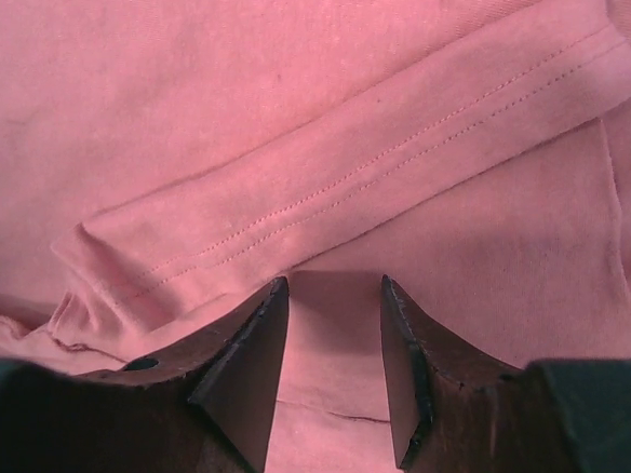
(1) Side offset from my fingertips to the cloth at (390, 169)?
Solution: right 1.9 cm
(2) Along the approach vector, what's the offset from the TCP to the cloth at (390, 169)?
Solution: 2.7 cm
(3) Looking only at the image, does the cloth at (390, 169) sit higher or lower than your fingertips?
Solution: higher
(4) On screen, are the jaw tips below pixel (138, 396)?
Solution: no
